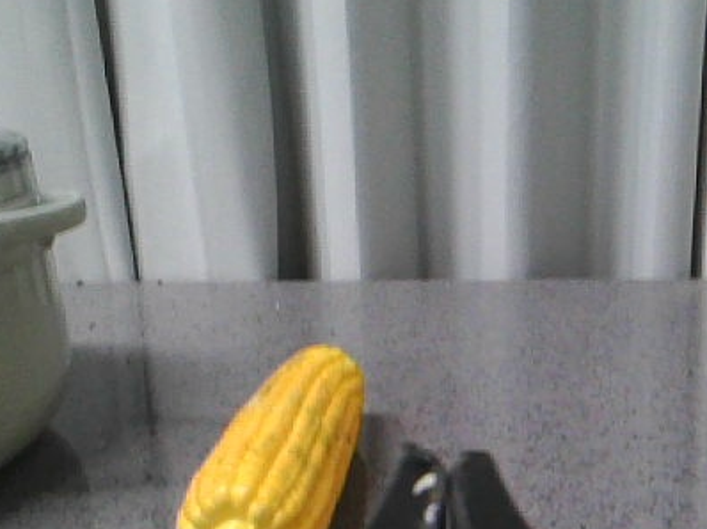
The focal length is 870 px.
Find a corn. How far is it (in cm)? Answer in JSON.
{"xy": [262, 497], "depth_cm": 28.4}
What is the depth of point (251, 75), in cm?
69.3
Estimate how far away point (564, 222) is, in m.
0.718
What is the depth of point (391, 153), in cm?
71.5
